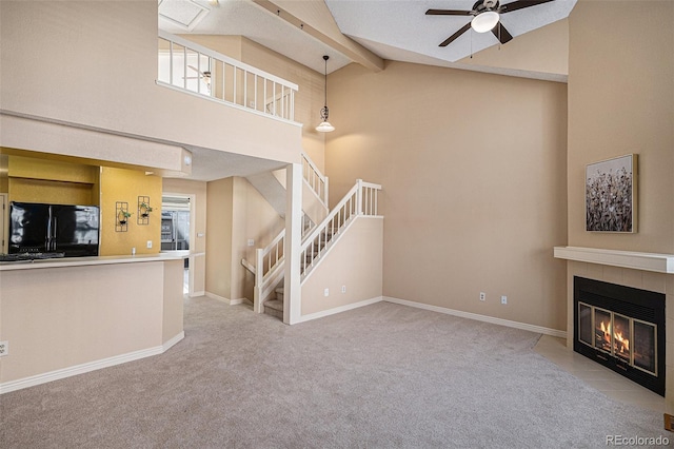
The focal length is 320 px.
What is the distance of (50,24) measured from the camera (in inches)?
109

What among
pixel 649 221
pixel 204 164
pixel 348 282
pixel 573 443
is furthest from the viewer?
pixel 348 282

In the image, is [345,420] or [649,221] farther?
[649,221]

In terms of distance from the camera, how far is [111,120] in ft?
10.2

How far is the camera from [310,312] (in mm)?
5113

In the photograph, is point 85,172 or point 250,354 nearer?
point 250,354

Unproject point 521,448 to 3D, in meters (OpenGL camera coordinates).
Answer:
(1.24, -1.50, -2.14)

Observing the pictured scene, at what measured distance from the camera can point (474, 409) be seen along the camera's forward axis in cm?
260

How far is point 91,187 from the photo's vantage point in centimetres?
506

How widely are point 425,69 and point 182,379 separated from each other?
20.0 ft

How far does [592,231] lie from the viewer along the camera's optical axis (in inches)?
145

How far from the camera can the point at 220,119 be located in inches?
154

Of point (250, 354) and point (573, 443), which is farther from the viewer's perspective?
point (250, 354)

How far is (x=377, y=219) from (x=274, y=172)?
2221 millimetres

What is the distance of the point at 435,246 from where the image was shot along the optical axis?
18.8ft

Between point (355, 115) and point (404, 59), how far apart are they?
1.64 meters

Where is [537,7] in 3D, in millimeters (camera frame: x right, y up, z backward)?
(2329, 2512, -3715)

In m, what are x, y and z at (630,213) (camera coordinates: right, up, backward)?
(2.92, 0.11, -3.18)

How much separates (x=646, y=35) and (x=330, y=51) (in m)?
5.20

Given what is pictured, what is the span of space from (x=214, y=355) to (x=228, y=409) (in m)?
1.20

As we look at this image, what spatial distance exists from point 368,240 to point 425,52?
329cm

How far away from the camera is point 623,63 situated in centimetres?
328

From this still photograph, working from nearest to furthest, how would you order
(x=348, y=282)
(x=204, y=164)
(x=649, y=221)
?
(x=649, y=221) < (x=204, y=164) < (x=348, y=282)
